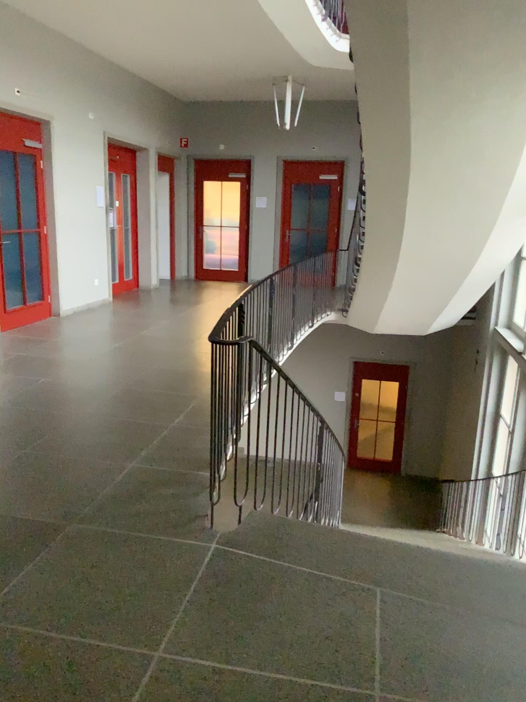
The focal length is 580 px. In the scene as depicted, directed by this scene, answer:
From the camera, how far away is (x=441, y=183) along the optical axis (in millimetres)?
4559

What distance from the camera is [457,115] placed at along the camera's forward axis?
387cm

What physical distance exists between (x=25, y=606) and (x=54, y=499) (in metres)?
0.83

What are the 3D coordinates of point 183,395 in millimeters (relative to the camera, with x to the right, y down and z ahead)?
(-614, 404, 4559)

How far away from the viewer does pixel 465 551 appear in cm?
263

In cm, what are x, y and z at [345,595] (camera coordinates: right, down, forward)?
(32, 98, 227)

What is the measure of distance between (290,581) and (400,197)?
3.28m

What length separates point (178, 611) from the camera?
2145mm

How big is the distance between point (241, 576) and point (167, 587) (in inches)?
11.8

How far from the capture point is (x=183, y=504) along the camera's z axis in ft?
9.59

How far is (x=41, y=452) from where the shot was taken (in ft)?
11.4

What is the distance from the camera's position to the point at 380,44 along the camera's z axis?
11.5ft

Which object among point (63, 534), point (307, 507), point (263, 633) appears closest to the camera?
point (263, 633)

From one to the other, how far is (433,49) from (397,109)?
1.80 ft

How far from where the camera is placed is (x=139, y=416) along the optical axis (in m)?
4.08

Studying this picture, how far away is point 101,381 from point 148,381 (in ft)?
1.25

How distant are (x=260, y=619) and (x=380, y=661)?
444mm

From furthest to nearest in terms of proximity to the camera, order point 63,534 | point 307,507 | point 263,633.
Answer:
point 307,507 → point 63,534 → point 263,633

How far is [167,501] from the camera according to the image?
9.64 feet

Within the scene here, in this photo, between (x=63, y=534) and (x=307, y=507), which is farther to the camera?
(x=307, y=507)

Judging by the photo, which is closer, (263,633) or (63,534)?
(263,633)

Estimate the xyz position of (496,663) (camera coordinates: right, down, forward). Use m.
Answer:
(0.78, 1.07, 1.95)
